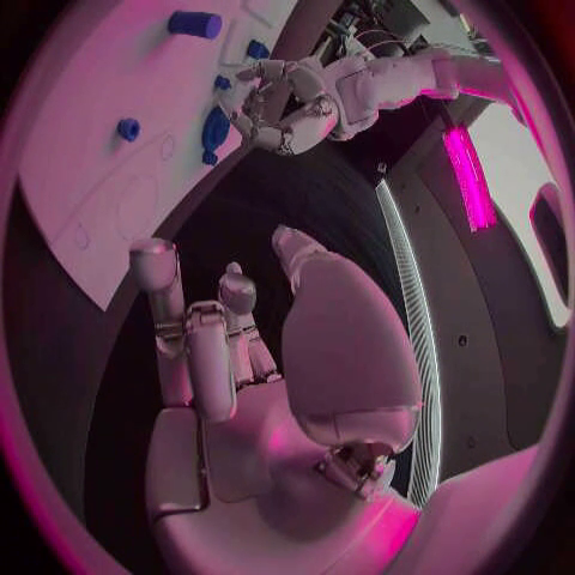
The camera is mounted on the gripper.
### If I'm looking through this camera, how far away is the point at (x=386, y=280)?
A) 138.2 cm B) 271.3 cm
A) 138.2 cm

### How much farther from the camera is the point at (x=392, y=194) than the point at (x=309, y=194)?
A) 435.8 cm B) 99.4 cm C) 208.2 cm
B) 99.4 cm

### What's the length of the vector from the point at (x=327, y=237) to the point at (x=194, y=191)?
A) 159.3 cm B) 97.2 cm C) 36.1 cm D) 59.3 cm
B) 97.2 cm

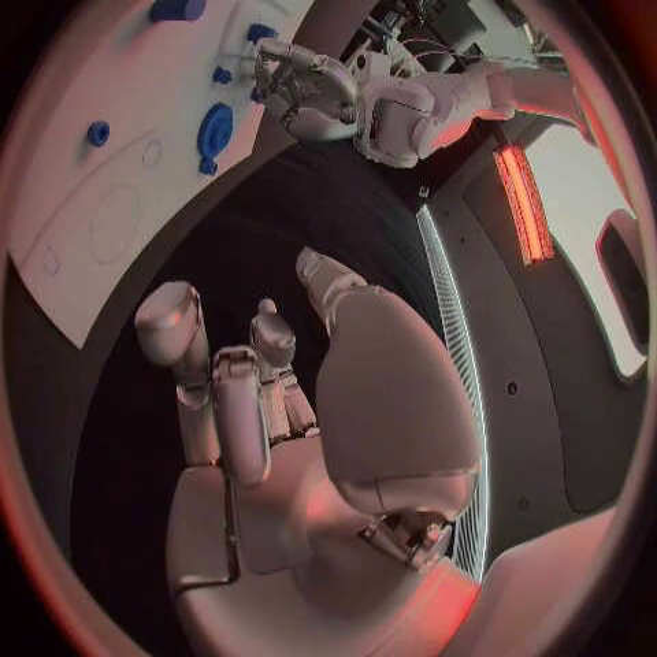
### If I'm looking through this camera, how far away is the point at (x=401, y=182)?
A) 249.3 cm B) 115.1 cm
A) 249.3 cm

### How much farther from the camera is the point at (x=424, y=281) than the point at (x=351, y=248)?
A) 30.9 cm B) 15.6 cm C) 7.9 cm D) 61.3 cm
D) 61.3 cm

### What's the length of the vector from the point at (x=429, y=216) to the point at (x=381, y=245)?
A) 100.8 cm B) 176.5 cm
B) 176.5 cm

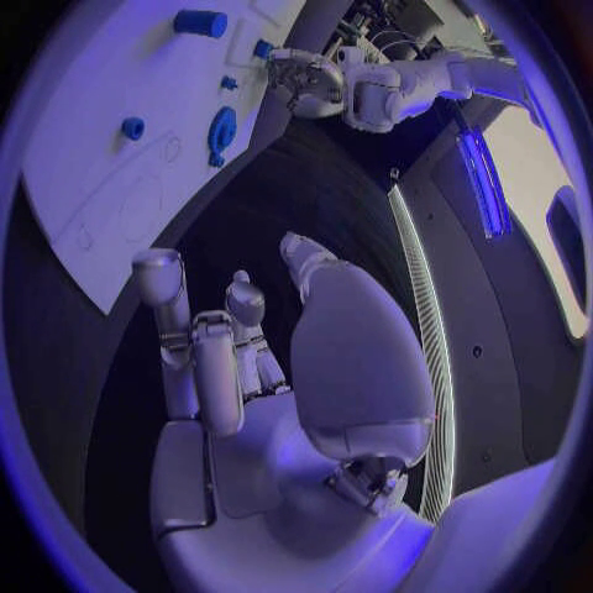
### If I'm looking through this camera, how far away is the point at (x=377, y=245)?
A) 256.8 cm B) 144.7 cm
B) 144.7 cm

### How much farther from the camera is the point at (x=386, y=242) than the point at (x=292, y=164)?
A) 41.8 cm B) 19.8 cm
A) 41.8 cm

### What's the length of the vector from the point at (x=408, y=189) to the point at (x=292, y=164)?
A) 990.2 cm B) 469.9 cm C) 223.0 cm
C) 223.0 cm

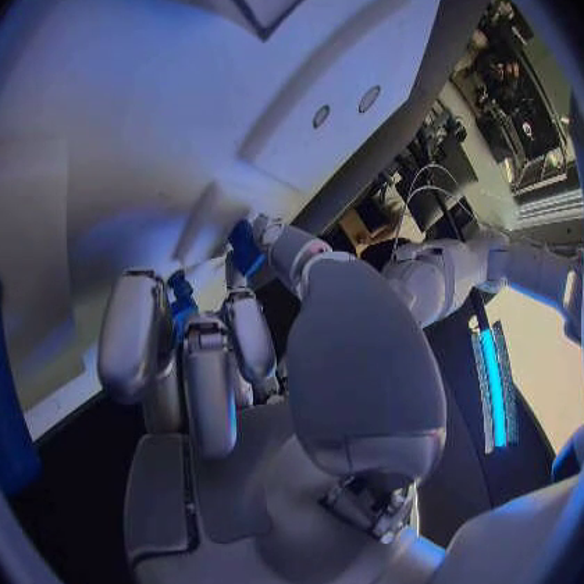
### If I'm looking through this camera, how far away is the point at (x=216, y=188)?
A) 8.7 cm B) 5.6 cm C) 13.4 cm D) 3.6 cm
A) 8.7 cm

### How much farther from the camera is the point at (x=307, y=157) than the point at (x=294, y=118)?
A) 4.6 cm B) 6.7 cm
A) 4.6 cm

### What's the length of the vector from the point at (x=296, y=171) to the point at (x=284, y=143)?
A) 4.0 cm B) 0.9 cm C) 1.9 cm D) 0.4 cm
A) 4.0 cm

